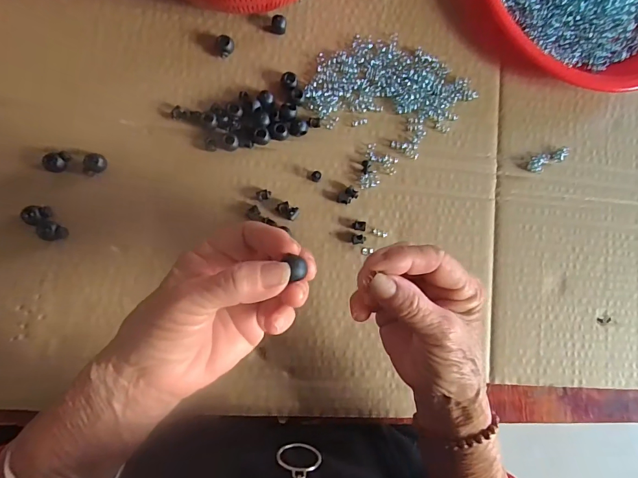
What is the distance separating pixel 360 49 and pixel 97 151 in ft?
0.813

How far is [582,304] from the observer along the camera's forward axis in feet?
1.086

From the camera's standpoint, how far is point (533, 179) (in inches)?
13.36

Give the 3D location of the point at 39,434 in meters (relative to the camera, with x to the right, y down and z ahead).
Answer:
(-0.147, 0.104, 0.214)

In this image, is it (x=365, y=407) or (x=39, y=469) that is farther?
(x=365, y=407)

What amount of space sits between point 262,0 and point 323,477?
1.119 feet

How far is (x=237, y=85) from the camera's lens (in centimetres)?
34.1

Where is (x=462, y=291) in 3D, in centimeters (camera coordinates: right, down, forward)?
(9.3, 3.4, 22.9)

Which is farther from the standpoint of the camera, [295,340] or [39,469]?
[295,340]

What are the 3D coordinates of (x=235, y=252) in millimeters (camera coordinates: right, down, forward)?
(-50, 9, 235)

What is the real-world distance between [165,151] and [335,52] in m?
0.178

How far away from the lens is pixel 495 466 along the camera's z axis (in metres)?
0.250

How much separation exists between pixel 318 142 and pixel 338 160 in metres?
0.024

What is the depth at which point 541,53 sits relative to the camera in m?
0.337

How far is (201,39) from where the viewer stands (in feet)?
1.129

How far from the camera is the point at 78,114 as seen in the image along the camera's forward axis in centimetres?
33.5

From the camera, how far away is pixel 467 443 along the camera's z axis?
0.782 feet

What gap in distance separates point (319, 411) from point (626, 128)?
0.412 metres

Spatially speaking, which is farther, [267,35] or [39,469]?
[267,35]

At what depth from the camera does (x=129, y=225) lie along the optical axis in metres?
0.330

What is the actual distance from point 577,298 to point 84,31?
507 millimetres
